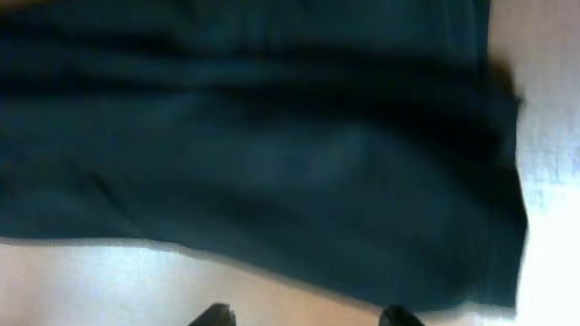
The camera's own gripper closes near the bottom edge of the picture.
Moving forward 0.05 m along where it's aimed, does the hand stay short of the cloth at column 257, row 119? Yep.
Estimate how far the cloth sits to the left or right of the gripper tips. (Unit: meters) 0.020 m left.
How far should the fingers shift up or down, in the wrist frame, to be in line with the cloth in meters? 0.032 m up.
